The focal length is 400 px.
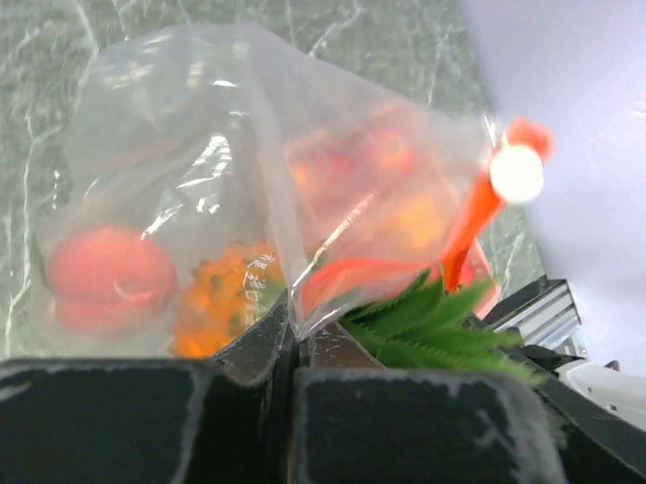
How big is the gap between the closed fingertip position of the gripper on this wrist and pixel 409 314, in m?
0.034

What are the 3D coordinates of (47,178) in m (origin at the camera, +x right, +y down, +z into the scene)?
(-0.252, -0.061, 0.360)

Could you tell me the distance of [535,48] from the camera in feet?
2.270

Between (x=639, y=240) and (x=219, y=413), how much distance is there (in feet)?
2.639

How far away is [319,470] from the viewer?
29 millimetres

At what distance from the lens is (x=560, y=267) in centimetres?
76.3

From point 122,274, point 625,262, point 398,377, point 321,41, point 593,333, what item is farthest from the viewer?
point 593,333

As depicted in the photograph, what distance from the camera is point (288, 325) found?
3.99 inches

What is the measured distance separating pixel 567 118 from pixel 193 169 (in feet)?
2.127

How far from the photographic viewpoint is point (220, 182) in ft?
1.191

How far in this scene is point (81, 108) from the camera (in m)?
0.383

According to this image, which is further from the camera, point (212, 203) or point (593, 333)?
point (593, 333)

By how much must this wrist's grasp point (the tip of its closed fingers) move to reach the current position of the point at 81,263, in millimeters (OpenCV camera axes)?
(-211, -2, 191)

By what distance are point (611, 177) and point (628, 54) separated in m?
0.187

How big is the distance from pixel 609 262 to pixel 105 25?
2.712 ft

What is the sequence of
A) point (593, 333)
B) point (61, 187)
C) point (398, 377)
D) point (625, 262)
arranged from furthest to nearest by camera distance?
1. point (593, 333)
2. point (625, 262)
3. point (61, 187)
4. point (398, 377)

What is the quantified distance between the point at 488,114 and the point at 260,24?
448 mm

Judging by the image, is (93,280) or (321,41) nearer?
(93,280)

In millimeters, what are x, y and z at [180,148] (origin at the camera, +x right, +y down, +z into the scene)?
(-132, -89, 366)

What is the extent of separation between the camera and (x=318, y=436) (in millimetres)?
31

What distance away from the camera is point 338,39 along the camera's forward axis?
56.9 cm

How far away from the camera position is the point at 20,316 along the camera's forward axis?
333mm

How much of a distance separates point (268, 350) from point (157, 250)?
0.286 m

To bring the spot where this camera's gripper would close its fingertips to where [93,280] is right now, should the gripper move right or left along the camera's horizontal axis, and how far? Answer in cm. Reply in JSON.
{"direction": "left", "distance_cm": 19.6}

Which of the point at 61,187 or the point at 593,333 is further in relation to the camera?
the point at 593,333

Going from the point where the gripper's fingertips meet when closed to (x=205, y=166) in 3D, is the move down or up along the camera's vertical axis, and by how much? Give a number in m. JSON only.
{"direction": "up", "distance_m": 0.091}

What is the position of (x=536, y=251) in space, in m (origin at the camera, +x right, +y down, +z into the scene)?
(0.402, 0.013, 0.736)
